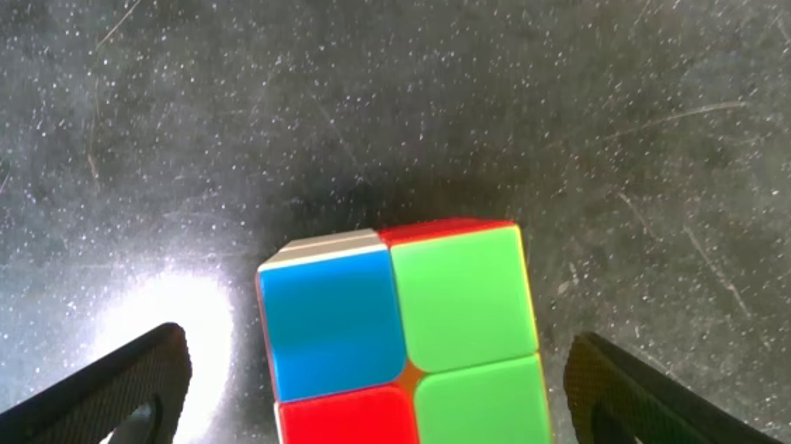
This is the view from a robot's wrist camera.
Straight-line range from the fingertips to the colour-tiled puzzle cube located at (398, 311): 18 millimeters.
